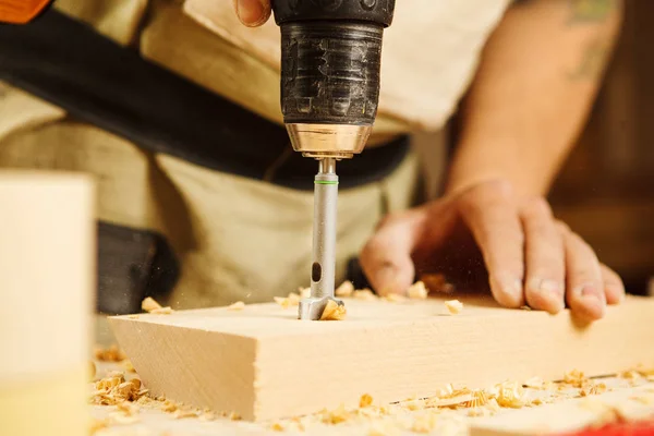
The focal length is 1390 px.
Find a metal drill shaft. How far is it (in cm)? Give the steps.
Location: (323, 242)
Endpoints: (316, 318), (329, 158)
Span in the image = sqrt((329 - 316)^2 + (318 - 158)^2) = 161 px
Real span ≈ 8.2 cm
Depth = focal length * real span / span in the image = 1390 * 8.2 / 161 = 70.8 cm
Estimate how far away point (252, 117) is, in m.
0.899
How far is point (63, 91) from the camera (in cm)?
84.9
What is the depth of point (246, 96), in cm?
87.8
